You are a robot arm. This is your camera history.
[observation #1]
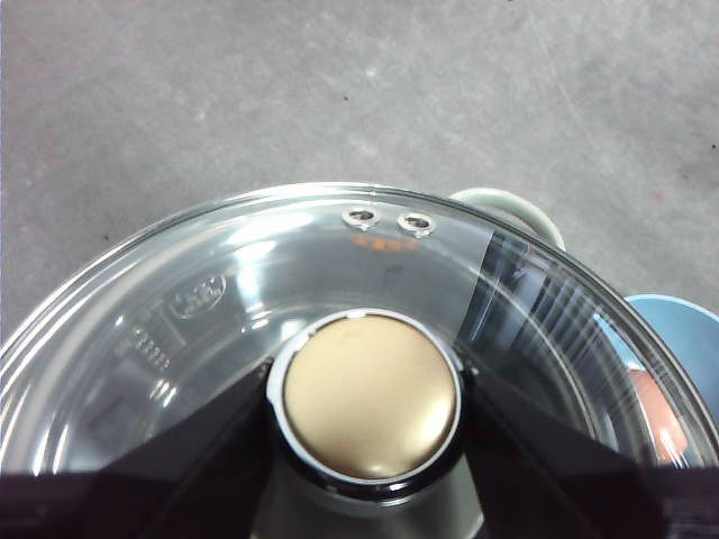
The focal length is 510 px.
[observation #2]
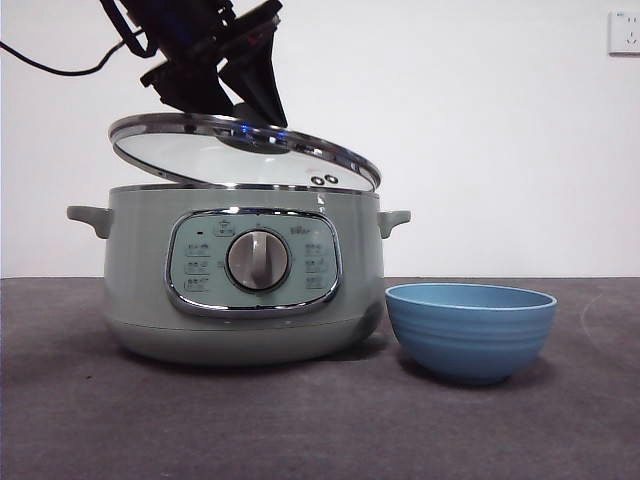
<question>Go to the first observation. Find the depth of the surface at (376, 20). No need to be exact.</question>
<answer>Around 19 inches</answer>
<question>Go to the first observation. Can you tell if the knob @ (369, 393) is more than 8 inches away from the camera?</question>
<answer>No</answer>
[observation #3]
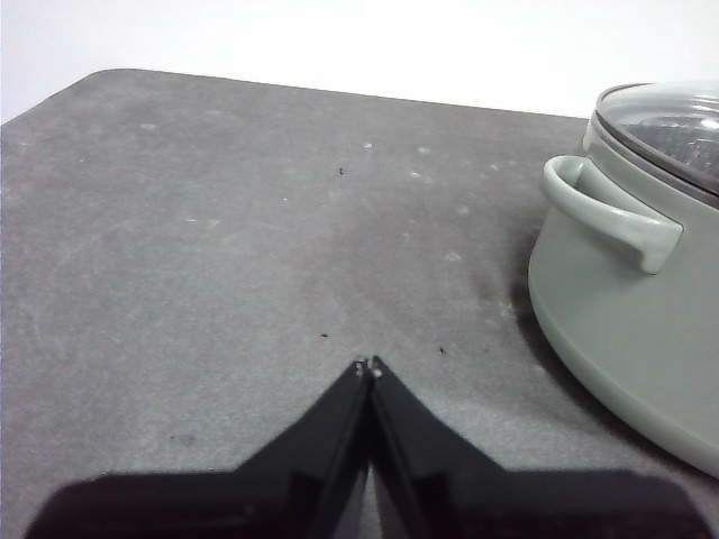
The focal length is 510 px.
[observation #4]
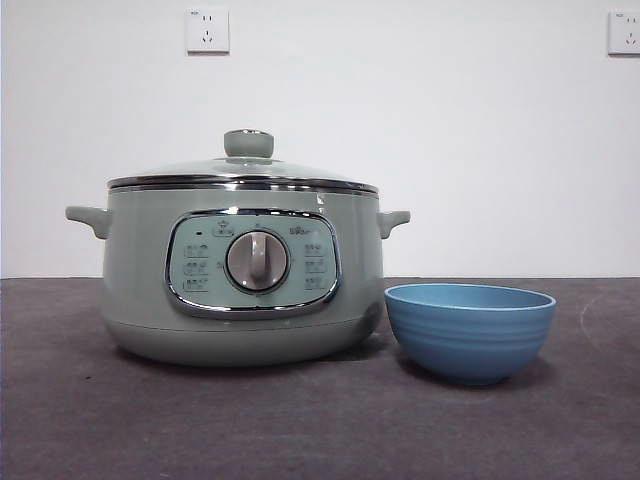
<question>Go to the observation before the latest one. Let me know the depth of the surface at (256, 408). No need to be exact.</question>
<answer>Around 10 inches</answer>
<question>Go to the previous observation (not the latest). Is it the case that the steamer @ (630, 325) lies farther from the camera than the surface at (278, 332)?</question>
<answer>No</answer>
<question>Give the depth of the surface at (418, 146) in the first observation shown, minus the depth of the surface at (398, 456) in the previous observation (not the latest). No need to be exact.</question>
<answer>14 inches</answer>
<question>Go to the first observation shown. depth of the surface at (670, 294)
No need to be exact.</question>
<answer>Around 15 inches</answer>
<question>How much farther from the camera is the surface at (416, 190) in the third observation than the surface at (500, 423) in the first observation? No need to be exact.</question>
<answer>16 inches</answer>
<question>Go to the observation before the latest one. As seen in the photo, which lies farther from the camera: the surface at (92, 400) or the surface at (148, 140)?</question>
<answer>The surface at (148, 140)</answer>
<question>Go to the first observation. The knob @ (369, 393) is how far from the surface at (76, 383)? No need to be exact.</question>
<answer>Around 5 inches</answer>
